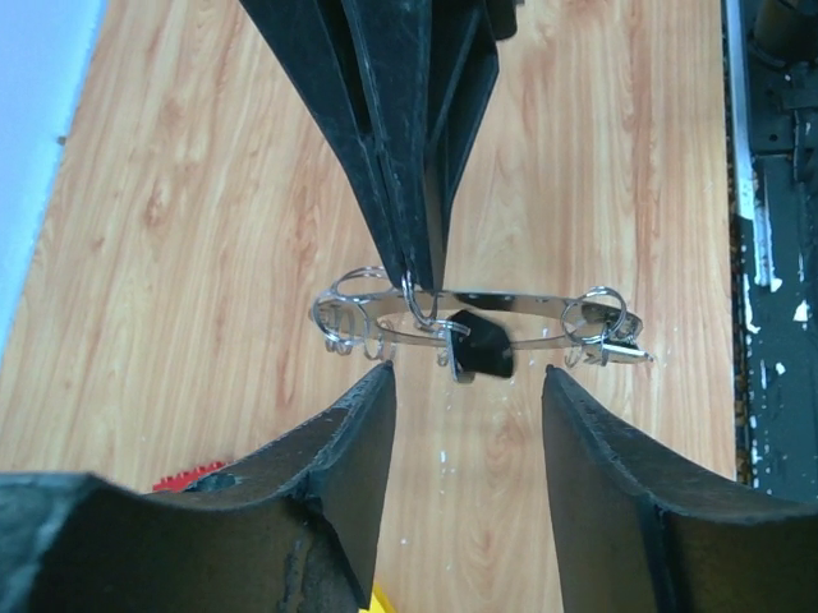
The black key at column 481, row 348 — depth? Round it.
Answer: It's about 19 cm away.
